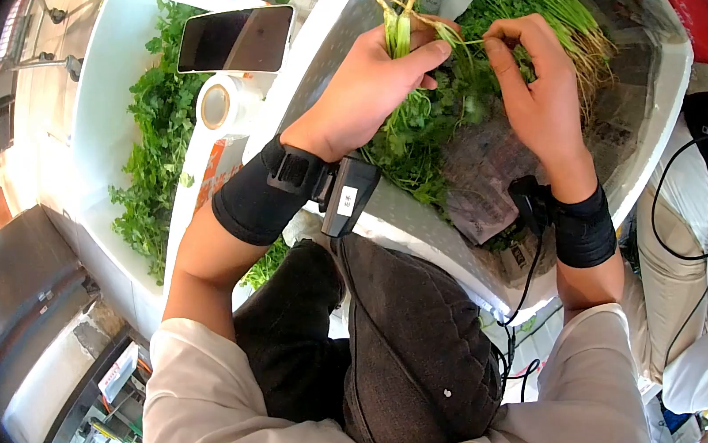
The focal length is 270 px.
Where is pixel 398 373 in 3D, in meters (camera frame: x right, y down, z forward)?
(0.030, 0.107, 0.168)

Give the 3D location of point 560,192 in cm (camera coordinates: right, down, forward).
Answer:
(19.5, -2.8, 20.1)

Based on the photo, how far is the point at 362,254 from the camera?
0.970 feet

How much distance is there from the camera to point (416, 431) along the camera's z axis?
0.14 meters

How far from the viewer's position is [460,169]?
0.39 meters

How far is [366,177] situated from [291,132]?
0.07 m

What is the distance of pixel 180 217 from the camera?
1.094ft

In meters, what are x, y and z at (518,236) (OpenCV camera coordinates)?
(0.284, 0.026, 0.408)

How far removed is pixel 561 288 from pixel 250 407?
36.0 centimetres

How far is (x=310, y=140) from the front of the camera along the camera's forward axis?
202 mm

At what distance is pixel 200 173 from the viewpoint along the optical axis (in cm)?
30.8

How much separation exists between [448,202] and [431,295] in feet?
0.77

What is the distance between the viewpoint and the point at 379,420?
15.6 centimetres

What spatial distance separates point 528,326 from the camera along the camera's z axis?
68.5 cm

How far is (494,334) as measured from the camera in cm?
76.1

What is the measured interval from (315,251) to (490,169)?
0.36 m
